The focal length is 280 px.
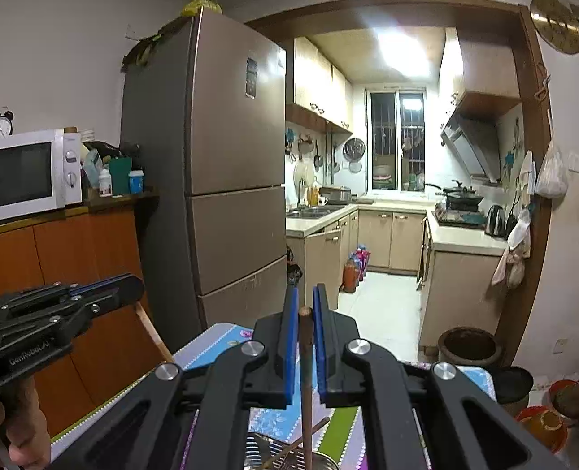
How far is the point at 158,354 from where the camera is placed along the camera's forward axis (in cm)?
101.6

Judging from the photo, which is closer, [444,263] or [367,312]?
[444,263]

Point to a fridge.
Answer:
[224,166]

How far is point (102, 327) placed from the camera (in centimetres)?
78.1

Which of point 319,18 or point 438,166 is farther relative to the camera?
point 438,166

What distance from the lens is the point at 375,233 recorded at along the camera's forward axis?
9.745 feet

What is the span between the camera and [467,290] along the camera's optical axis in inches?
52.69

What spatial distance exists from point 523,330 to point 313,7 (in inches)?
80.99

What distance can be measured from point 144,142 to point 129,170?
0.631 ft

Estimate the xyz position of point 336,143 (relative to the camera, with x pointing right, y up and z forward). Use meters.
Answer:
(0.585, 1.170, 3.336)

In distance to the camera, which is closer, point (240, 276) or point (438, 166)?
point (240, 276)

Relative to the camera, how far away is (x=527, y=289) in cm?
96.6

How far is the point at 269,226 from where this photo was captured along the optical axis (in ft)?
3.981

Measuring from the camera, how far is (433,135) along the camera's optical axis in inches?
113.08

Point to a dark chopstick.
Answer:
(306, 390)

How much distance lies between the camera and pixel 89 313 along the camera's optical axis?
0.119m

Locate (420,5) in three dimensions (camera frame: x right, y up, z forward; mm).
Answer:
(630, 1145, 888)

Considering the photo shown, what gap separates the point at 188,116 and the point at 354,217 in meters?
2.326

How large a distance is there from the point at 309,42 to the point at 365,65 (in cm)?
87.2
